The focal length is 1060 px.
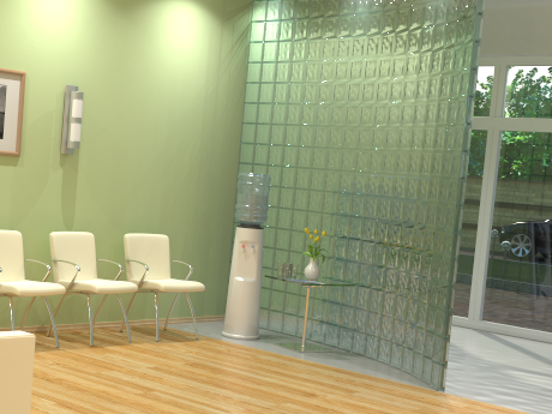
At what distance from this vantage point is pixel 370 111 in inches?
372

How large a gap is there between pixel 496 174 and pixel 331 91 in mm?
2824

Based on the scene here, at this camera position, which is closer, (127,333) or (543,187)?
(127,333)

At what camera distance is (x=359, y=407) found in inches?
282

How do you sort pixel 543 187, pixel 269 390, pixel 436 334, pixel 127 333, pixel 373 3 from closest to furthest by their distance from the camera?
1. pixel 269 390
2. pixel 436 334
3. pixel 127 333
4. pixel 373 3
5. pixel 543 187

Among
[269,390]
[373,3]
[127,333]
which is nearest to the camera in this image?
[269,390]

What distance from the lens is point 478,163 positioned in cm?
1200

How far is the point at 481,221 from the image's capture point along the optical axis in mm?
11919

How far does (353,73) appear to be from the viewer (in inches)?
380

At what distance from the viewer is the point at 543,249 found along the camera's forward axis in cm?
1145

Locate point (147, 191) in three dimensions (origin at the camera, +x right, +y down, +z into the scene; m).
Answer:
(-1.20, -0.14, 9.83)

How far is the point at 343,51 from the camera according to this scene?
32.1 feet

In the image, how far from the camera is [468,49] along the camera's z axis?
8044 mm

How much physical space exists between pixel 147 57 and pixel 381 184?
2421 millimetres

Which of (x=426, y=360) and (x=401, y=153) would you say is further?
(x=401, y=153)

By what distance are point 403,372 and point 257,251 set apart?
1819 mm

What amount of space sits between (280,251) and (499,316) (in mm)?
2914

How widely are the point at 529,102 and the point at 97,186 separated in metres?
4.92

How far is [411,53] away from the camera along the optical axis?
8.99 metres

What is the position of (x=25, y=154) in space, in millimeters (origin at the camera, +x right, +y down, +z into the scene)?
(-2079, -439, 8769)

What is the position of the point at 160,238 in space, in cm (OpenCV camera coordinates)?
(-106, 29, 970)

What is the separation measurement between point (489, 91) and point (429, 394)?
5.01 meters

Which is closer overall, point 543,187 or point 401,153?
point 401,153
